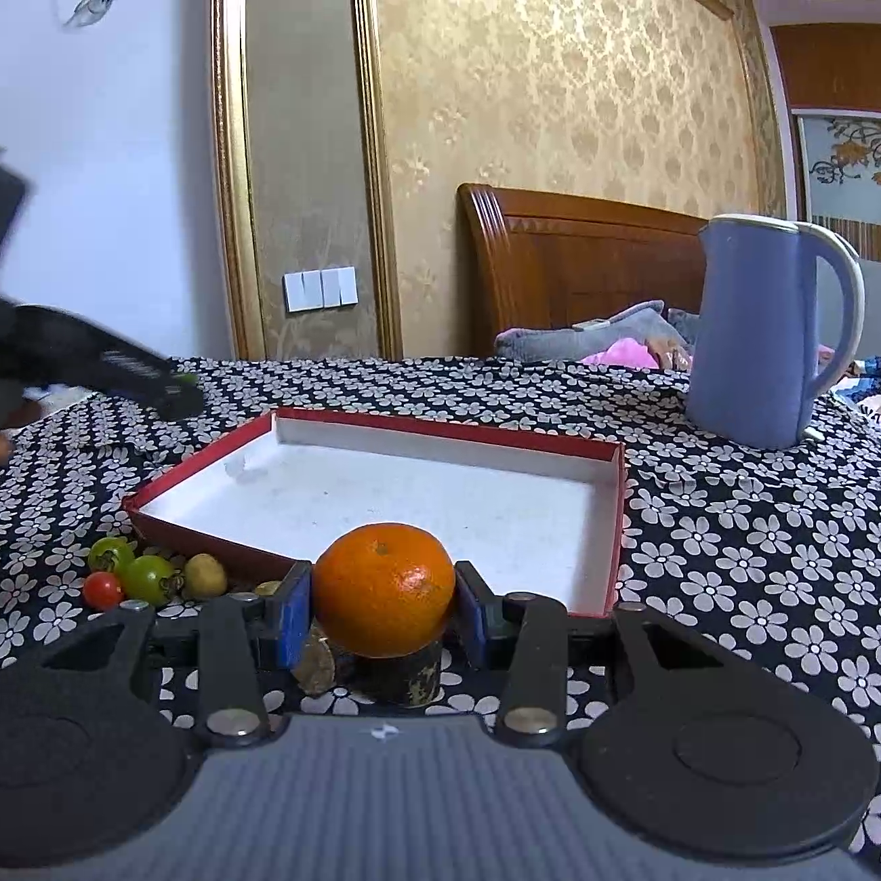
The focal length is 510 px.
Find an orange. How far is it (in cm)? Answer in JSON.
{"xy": [385, 579], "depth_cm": 11.9}
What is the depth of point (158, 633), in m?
0.082
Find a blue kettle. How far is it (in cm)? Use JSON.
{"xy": [754, 383], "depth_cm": 39.9}
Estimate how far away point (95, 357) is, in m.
0.176
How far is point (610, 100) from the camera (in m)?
1.321
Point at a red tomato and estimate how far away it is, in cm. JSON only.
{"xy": [103, 591], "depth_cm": 26.0}
